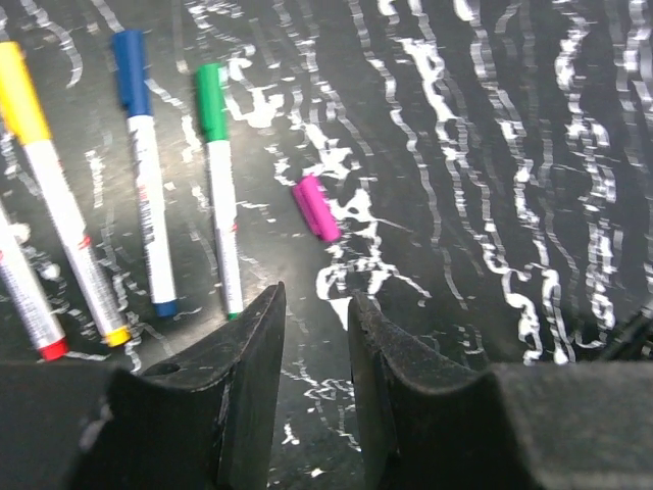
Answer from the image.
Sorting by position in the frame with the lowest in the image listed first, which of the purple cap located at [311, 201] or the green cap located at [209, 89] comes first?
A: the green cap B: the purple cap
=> B: the purple cap
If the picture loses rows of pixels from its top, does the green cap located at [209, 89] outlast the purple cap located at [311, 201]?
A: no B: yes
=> A: no
